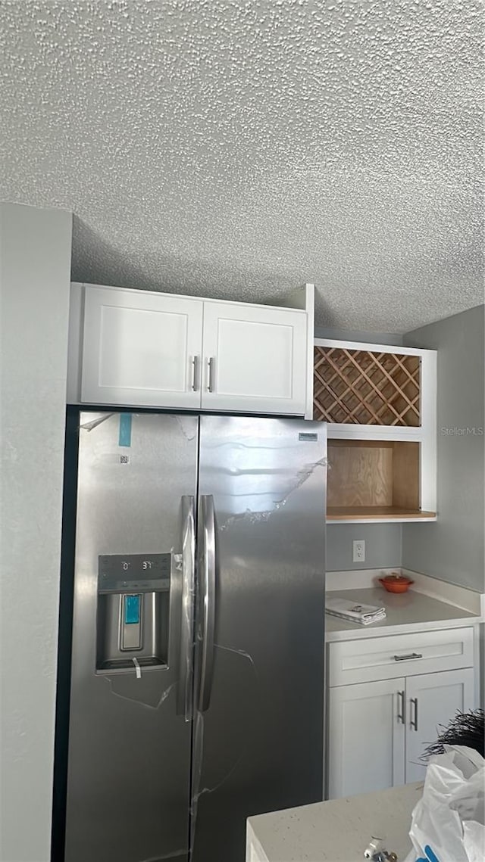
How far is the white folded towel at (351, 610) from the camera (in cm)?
252.5
